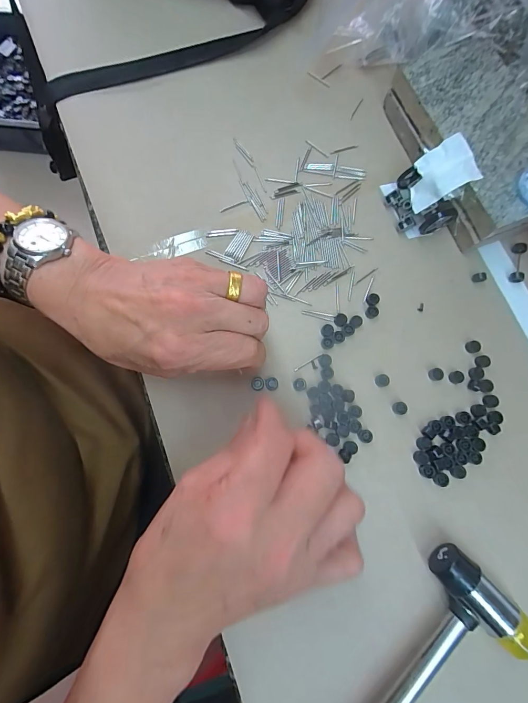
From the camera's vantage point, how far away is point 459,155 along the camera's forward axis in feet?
0.82

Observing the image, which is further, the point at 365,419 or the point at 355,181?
the point at 355,181

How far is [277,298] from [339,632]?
223mm

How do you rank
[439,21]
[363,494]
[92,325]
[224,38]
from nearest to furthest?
[92,325], [363,494], [439,21], [224,38]

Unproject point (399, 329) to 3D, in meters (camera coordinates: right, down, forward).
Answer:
(0.101, -0.017, 0.267)

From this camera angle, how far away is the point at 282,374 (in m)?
0.26

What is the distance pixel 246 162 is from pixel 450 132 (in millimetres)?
154

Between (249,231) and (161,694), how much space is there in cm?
28.1

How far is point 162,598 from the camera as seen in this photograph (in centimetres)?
16.0

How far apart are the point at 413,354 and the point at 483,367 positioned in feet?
0.16

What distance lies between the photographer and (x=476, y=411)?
25.4 centimetres

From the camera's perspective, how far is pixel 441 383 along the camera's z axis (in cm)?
26.0

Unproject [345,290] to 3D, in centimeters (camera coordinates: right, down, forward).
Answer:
(6.3, -4.7, 27.0)

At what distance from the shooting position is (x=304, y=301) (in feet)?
0.88

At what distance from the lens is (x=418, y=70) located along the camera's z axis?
26.2 centimetres

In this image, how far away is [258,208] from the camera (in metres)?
0.28

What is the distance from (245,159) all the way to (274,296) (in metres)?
0.12

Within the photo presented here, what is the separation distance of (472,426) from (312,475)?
146 mm

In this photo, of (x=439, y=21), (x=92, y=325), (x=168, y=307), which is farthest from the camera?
(x=439, y=21)

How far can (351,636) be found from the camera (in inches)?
8.98

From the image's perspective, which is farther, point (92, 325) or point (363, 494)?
point (363, 494)

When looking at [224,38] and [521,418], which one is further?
[224,38]

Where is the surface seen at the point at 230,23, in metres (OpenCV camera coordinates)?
(-0.031, -0.301, 0.309)
